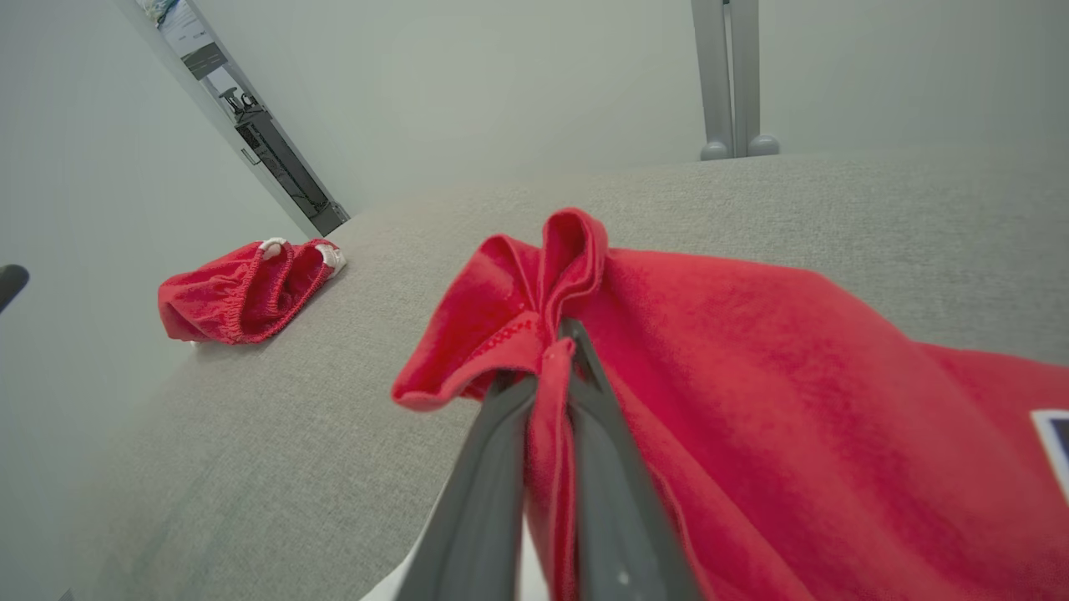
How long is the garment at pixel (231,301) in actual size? 169mm.
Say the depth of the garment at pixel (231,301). 358mm.
